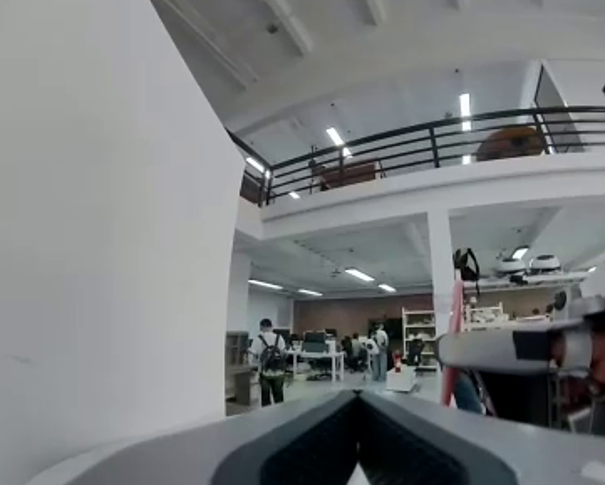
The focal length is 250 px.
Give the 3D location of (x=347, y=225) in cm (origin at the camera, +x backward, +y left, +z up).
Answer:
(-299.2, -53.0, 20.6)

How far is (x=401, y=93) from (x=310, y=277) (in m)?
4.648

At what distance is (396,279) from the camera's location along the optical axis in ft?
17.030

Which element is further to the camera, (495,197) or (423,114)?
(423,114)

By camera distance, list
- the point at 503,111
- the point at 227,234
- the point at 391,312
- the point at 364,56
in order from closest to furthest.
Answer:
the point at 227,234 → the point at 503,111 → the point at 364,56 → the point at 391,312

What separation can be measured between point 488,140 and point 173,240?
3494 mm

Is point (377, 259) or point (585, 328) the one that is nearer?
point (585, 328)

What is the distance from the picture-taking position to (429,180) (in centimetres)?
250.9

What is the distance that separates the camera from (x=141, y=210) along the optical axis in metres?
0.908

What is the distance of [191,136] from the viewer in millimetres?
1137

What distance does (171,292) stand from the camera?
962 mm

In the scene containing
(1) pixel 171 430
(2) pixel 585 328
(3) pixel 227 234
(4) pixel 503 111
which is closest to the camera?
(2) pixel 585 328

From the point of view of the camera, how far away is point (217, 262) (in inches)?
46.46

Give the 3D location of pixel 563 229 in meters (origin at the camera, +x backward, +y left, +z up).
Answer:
(-2.534, -3.768, 0.334)

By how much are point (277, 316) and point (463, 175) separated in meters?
4.742

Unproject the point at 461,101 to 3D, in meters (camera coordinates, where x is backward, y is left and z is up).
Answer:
(-4.315, -3.112, 3.049)

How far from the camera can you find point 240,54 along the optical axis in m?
4.681

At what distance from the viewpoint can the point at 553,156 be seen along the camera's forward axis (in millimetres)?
1848

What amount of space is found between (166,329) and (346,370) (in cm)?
575.4

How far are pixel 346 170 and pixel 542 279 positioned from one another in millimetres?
2761

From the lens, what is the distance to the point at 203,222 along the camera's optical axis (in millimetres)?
1147

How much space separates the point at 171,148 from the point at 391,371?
17.332 ft
